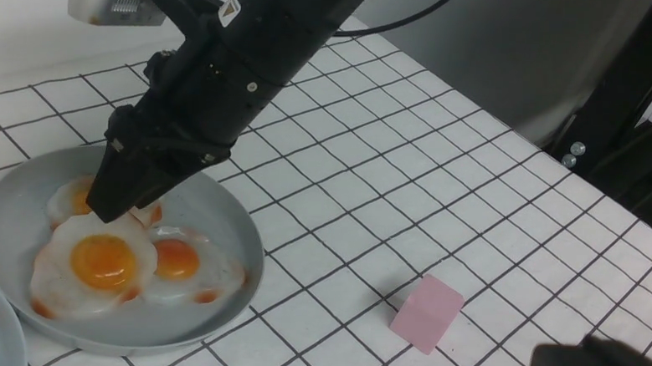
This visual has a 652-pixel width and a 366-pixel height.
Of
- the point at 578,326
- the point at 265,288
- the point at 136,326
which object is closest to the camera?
the point at 136,326

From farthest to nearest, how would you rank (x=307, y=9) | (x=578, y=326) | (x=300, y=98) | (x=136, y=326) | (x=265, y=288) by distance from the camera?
(x=300, y=98), (x=578, y=326), (x=265, y=288), (x=136, y=326), (x=307, y=9)

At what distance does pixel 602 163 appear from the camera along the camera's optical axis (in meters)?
0.889

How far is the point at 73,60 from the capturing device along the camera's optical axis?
0.664 metres

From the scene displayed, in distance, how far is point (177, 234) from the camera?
55.1 centimetres

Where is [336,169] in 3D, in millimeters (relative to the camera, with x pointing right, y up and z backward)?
(9, 13, -699)

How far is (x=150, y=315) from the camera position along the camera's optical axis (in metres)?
0.482

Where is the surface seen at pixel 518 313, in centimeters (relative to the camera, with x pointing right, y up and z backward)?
(15.6, -10.6, -61.9)

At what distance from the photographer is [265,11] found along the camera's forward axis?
1.345 feet

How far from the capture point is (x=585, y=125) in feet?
2.909

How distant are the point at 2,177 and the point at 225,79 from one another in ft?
0.724

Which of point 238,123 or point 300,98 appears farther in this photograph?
point 300,98

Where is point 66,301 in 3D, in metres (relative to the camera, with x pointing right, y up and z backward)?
(-0.163, -0.074, -0.466)

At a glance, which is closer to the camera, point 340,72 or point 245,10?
point 245,10

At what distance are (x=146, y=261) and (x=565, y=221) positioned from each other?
17.22 inches

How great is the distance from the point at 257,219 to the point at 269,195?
36 mm

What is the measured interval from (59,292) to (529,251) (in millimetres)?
420

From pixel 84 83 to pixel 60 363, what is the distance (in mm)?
314

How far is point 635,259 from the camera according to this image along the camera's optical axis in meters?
0.745

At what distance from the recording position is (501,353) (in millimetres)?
573

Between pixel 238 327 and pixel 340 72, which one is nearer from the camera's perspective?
pixel 238 327

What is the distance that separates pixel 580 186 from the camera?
32.55 inches

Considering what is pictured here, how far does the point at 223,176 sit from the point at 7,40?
0.203m
